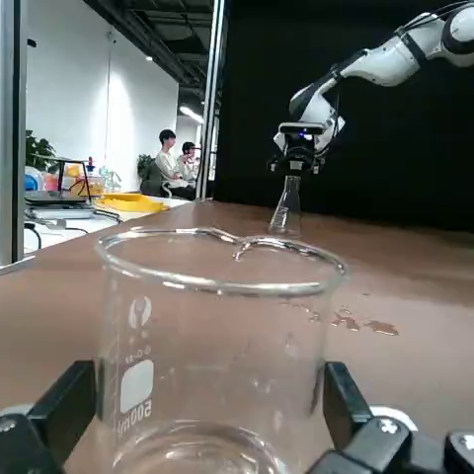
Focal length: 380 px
Say the move that gets the fingers lined up with the liquid @ (184, 446). Give it in cm.
=> Left 1.1 cm / down 3.0 cm
